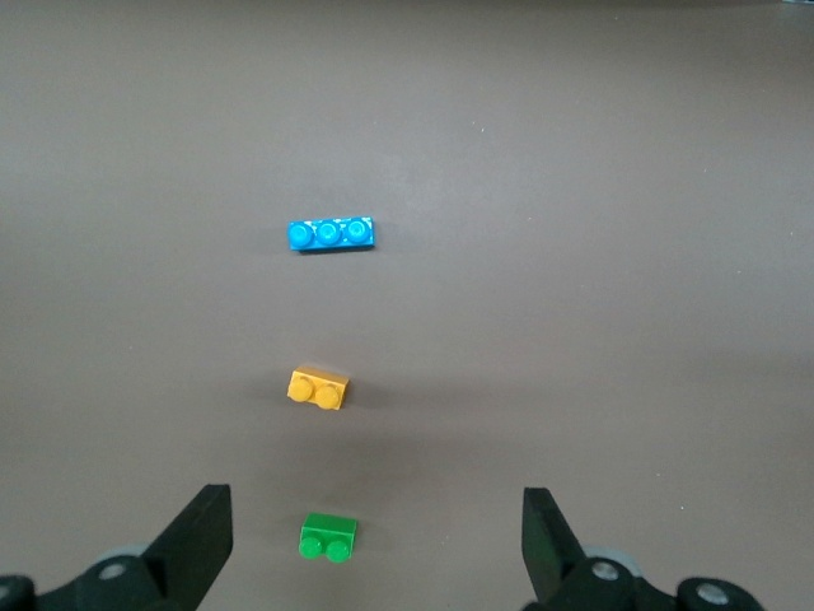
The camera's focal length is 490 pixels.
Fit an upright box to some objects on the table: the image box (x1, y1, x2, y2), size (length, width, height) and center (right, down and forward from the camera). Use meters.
1. yellow toy brick: [287, 367, 350, 410]; [0.063, 0.033, 0.050]; [-0.103, 0.095, 0.580] m
2. green toy brick: [299, 513, 357, 563]; [0.063, 0.036, 0.052]; [-0.095, 0.277, 0.592] m

